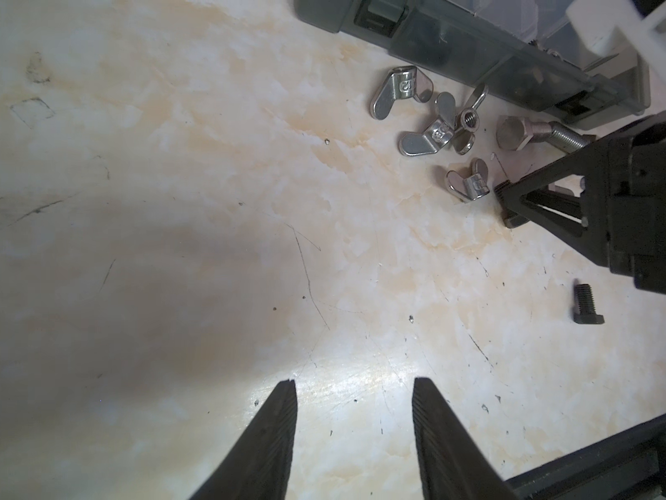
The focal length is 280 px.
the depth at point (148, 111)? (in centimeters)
15.1 cm.
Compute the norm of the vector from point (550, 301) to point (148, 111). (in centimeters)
31.8 cm.
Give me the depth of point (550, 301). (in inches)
9.2 in.
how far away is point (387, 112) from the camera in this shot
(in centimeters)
18.9 cm.
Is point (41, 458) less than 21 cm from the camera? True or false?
True.
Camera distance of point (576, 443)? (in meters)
0.231 m.
